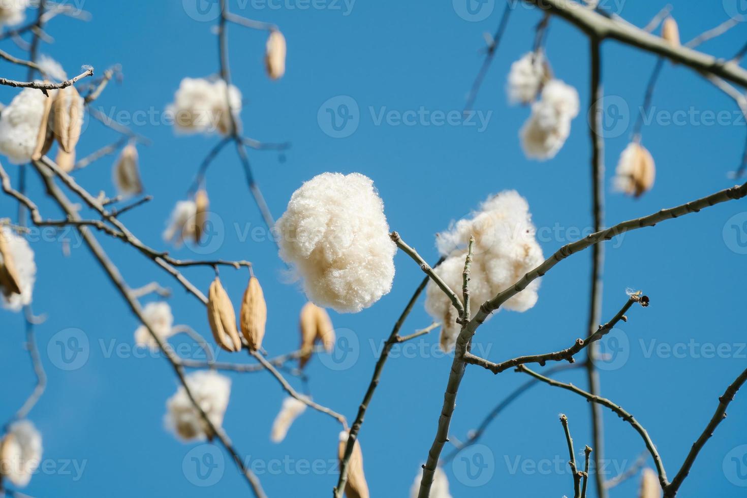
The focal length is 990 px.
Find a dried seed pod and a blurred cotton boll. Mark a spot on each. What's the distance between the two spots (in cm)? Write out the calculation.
Dried seed pod: at (222, 317), depth ~ 118.5 cm
Blurred cotton boll: at (489, 259), depth ~ 118.3 cm
Offset across the image ~ 32.8 cm
Depth offset = 118.5 - 118.3 = 0.2 cm
Distance = sqrt(offset across the image**2 + depth offset**2) = sqrt(32.8**2 + 0.2**2) = 32.8 cm
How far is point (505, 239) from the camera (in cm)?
117.8
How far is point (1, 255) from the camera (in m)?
1.193
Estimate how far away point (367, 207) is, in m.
1.067
